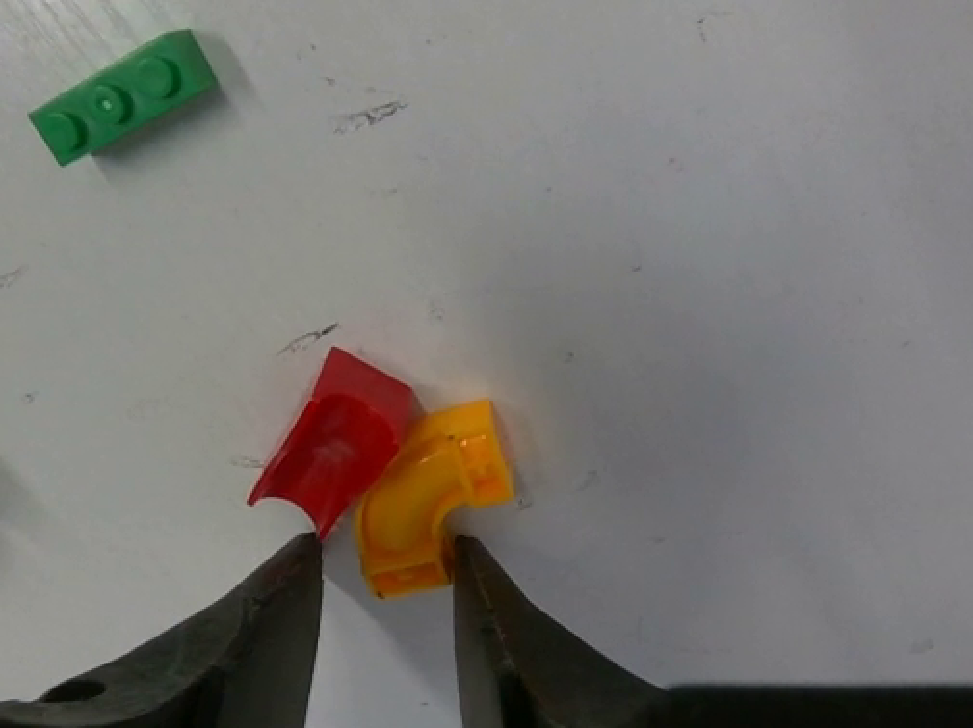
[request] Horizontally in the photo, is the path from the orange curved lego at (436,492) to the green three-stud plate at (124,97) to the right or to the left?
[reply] Left
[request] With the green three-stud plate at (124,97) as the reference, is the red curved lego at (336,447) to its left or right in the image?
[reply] Right
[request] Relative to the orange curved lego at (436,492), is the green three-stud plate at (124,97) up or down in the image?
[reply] Up
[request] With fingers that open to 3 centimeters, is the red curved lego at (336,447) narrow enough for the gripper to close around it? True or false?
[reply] True
